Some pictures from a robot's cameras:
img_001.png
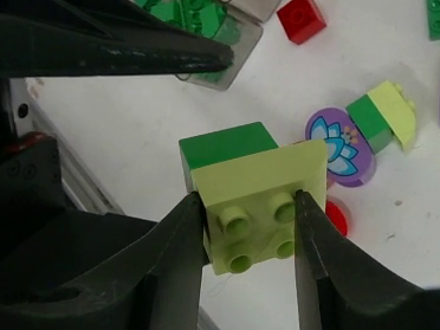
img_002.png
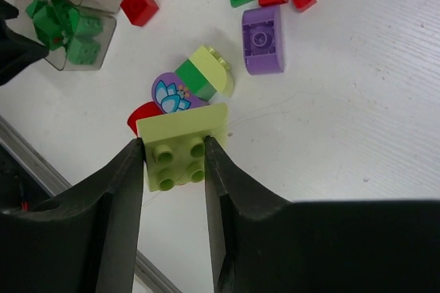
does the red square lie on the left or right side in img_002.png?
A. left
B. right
A.

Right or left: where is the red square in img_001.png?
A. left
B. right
B.

